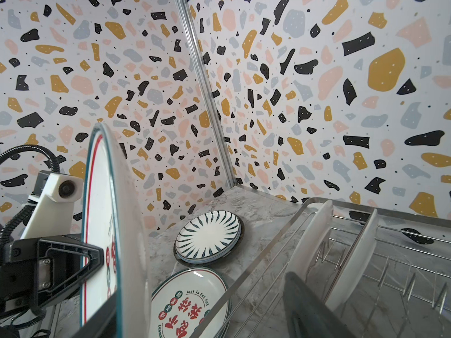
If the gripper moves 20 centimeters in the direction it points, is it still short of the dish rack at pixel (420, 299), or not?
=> nope
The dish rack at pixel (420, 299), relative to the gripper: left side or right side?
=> right
